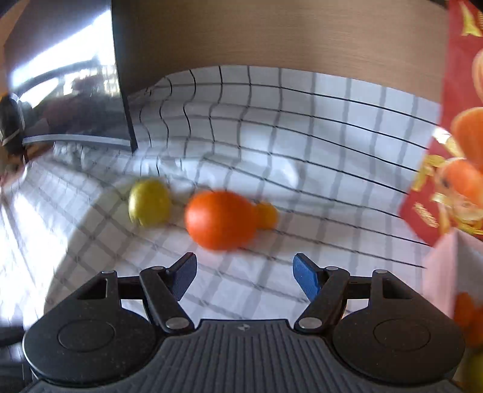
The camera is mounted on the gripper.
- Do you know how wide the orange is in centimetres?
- A grasp on the orange requires a jaw opening of about 7.8cm.
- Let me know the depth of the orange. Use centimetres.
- The range from the camera to the orange is 22.4cm.
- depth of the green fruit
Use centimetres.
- Along the camera's viewing axis, the green fruit is 27.0cm out.
